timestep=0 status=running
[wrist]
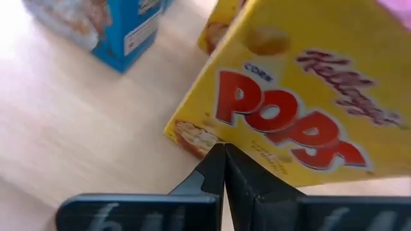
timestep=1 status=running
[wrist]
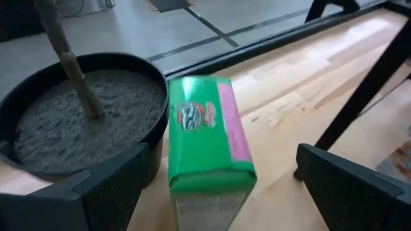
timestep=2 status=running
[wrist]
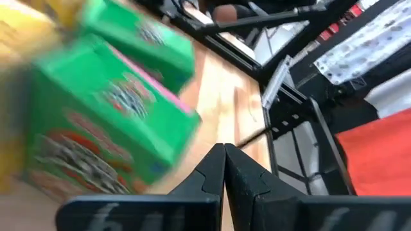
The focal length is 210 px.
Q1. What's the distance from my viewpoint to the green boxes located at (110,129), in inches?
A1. 3.7 inches from the camera.

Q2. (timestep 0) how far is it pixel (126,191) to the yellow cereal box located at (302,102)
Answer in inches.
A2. 4.3 inches

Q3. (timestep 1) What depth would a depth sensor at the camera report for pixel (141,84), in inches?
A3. Its depth is about 7.4 inches.

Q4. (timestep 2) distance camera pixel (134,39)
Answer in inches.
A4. Pixel (134,39) sits about 5.0 inches away.

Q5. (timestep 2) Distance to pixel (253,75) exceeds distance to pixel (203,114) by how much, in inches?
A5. 8.4 inches farther.

